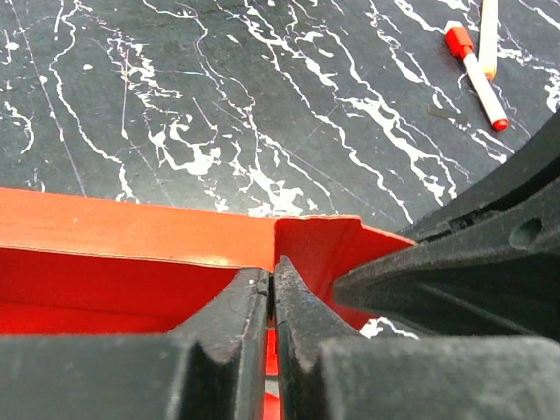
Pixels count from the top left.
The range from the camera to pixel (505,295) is 14 centimeters.
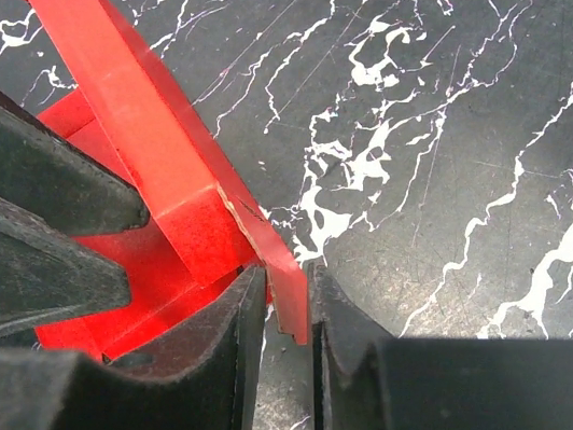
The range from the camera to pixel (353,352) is 8 centimeters.
